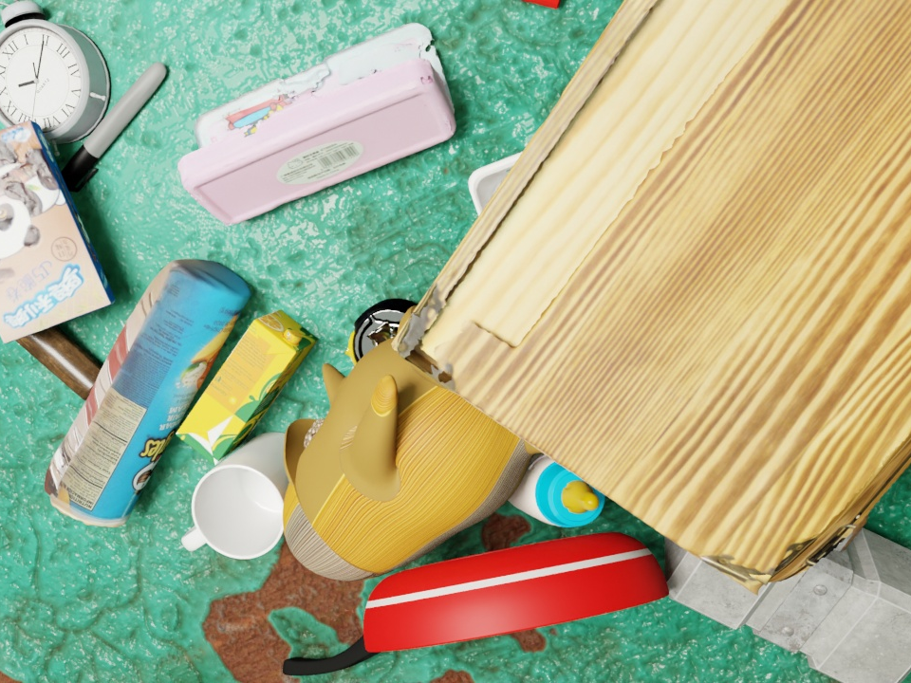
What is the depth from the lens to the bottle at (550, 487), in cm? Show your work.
Edge pixels: (526, 470), (598, 516)
Actual size across the line of sight ≈ 5.9 cm
Apparent size = √((598 - 526)² + (516 - 470)²) = 85 px
Focal length ≈ 870 px
Depth = focal length · actual size / apparent size = 870 · 5.9 / 85 = 60.4 cm
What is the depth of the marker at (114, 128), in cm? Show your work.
Edge pixels: (163, 64), (67, 186)
Actual size across the line of sight ≈ 12.5 cm
Apparent size = √((163 - 67)² + (186 - 64)²) = 155 px
Depth = focal length · actual size / apparent size = 870 · 12.5 / 155 = 70.2 cm
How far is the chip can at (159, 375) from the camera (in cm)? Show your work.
Edge pixels: (214, 262), (73, 519)
Actual size across the line of sight ≈ 23.5 cm
Apparent size = √((214 - 73)² + (519 - 262)²) = 293 px
Depth = focal length · actual size / apparent size = 870 · 23.5 / 293 = 69.8 cm
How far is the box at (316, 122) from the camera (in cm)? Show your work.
Edge pixels: (180, 180), (444, 75)
Actual size across the line of sight ≈ 21.1 cm
Apparent size = √((444 - 180)² + (180 - 75)²) = 284 px
Depth = focal length · actual size / apparent size = 870 · 21.1 / 284 = 64.6 cm
